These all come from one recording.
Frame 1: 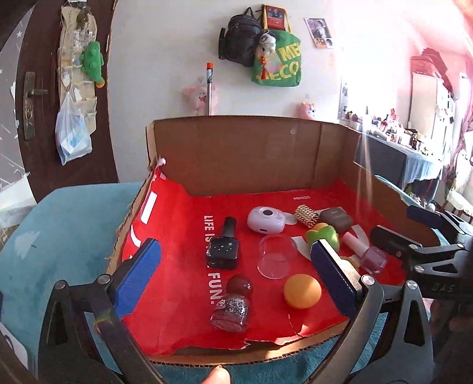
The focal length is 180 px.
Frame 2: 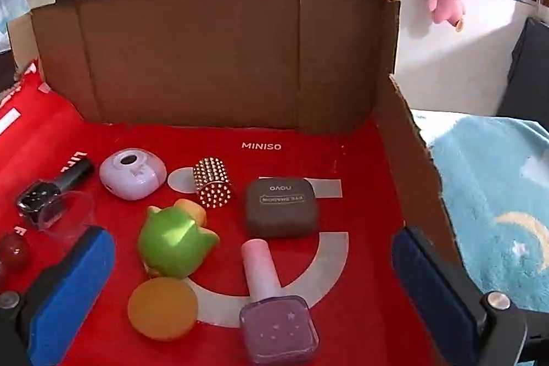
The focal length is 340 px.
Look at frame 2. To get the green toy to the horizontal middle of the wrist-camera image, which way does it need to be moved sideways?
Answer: Right
